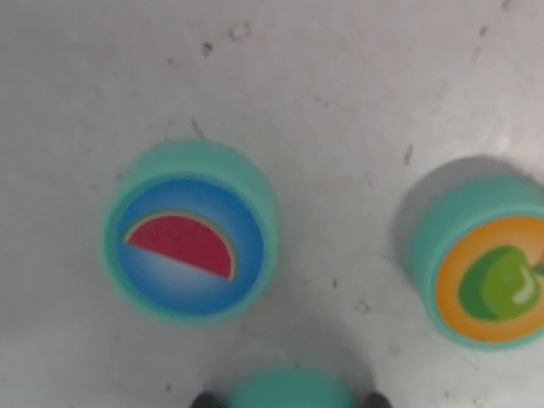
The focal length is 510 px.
- Is it wrong to say that the watermelon cap near (x=190, y=240) sits right of the apple cap near (x=502, y=270) from the camera's point of view?
= yes
- Suppose the picture is spun 180°: on which side of the apple cap near (x=502, y=270) does the watermelon cap near (x=190, y=240) land, left or right?
= right
